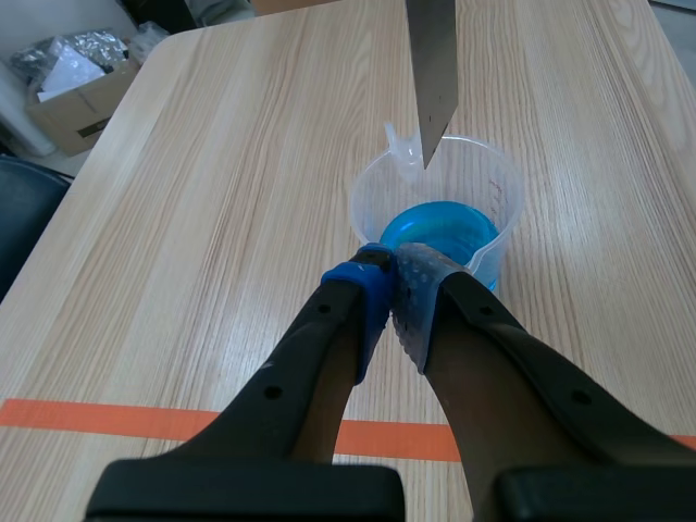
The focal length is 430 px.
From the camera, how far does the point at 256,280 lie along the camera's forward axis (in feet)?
1.112

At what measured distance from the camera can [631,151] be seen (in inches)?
12.85

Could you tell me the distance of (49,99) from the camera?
177.5 centimetres

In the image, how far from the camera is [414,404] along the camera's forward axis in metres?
0.259

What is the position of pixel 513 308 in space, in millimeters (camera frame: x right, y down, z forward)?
(106, 26, 279)

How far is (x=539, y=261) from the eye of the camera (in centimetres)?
29.3

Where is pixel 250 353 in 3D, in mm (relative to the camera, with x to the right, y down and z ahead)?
(-72, 61, 303)

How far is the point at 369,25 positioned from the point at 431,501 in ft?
1.667

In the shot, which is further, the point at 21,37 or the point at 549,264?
the point at 21,37

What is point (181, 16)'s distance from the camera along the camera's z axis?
2.099m

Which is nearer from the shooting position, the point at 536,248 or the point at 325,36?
the point at 536,248

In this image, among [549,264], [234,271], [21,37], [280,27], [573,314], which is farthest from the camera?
[21,37]

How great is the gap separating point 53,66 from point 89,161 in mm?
1819

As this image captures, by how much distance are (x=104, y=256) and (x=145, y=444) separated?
19.1cm

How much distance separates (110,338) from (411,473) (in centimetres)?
25.4

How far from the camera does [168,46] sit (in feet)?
1.985

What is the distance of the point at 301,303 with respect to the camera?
31.7 centimetres

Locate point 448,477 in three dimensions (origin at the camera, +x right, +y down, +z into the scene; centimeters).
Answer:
(5.3, 11.5, 23.4)

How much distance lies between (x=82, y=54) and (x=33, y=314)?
197.9 cm

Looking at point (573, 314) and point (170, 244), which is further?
point (170, 244)

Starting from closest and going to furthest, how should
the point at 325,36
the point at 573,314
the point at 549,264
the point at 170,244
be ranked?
the point at 573,314 → the point at 549,264 → the point at 170,244 → the point at 325,36

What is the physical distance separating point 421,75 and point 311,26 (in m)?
0.460

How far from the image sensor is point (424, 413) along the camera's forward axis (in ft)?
0.837
